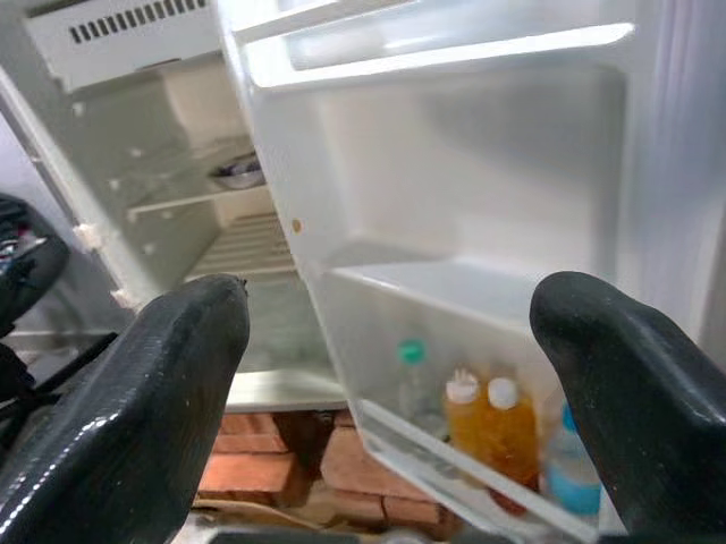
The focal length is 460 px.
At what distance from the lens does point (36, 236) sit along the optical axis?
1.280 m

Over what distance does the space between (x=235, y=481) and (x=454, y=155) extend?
84.7 centimetres

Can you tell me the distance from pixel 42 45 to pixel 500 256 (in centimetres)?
69.3

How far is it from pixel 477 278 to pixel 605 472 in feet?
1.173

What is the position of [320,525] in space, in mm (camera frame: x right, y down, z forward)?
(-89, 488, 894)

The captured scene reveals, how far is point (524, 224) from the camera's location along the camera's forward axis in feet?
1.296

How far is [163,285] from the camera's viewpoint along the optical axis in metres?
0.864

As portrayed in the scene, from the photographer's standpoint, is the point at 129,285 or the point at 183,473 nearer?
the point at 183,473

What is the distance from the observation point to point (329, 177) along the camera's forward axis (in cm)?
50.3

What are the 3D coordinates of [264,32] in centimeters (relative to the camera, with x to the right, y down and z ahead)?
(-8.5, -20.2, 38.6)

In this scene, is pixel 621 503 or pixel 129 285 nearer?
pixel 621 503

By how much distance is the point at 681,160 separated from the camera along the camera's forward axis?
0.233 meters

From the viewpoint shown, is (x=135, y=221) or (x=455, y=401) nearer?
(x=455, y=401)

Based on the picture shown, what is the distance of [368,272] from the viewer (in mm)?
492

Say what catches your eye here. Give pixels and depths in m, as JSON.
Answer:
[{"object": "blue bottle", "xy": [573, 472], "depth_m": 0.453}, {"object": "green-capped bottle", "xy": [411, 374], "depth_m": 0.592}]

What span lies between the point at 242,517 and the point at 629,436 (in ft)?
3.399

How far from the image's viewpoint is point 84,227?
72.2cm

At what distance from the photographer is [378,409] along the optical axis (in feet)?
2.047
